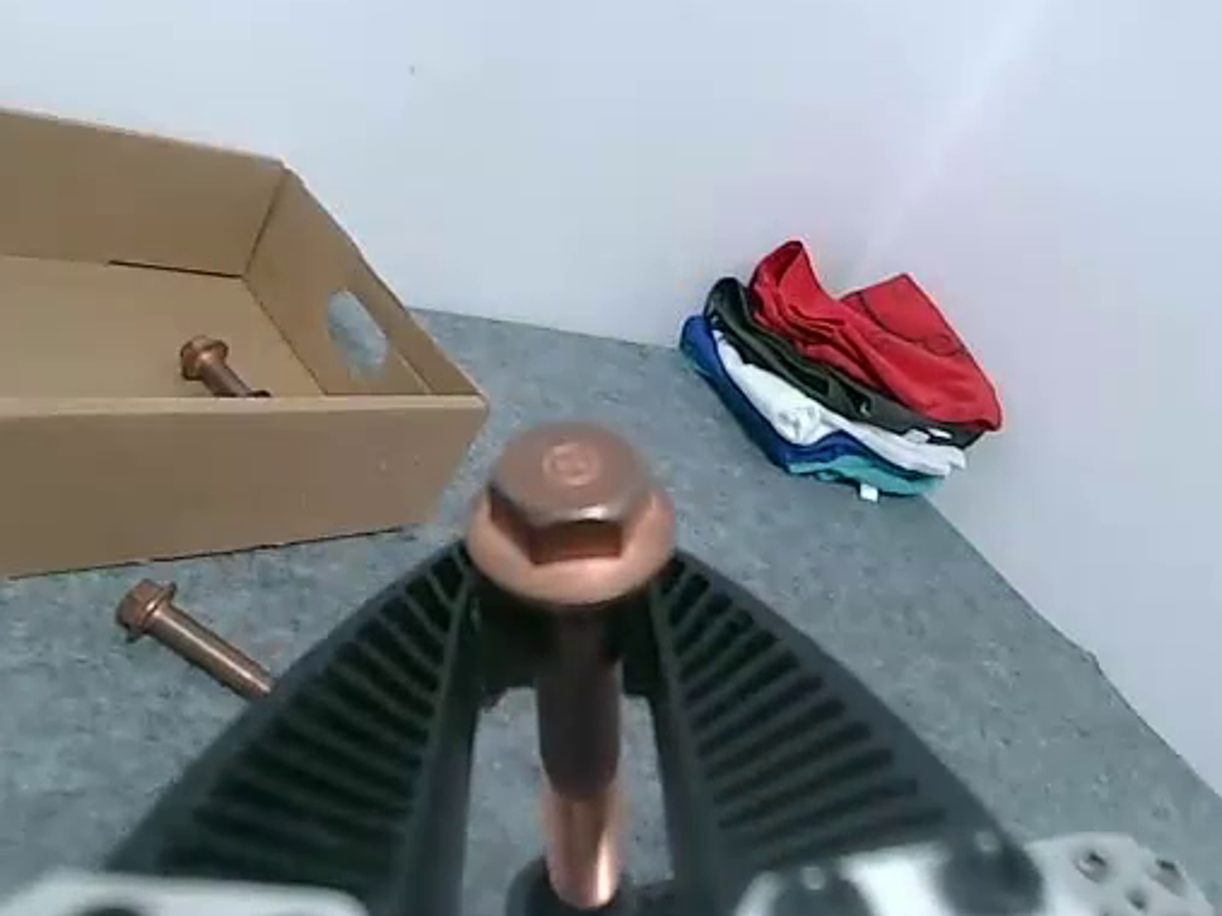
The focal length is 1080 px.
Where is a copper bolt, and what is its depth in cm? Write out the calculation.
Pixel: (145, 611)
Edge pixels: (124, 598), (265, 667)
Size in pixels = √((265 − 124)² + (667 − 598)²) = 157 px
Physical size ≈ 4.7 cm
Depth = focal length × physical size / size in pixels = 1080 × 4.7 / 157 = 32.3 cm
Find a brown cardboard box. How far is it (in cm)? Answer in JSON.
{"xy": [49, 254], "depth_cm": 47.0}
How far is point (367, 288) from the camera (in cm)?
48.2
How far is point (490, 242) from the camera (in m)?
0.637
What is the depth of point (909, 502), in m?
0.770
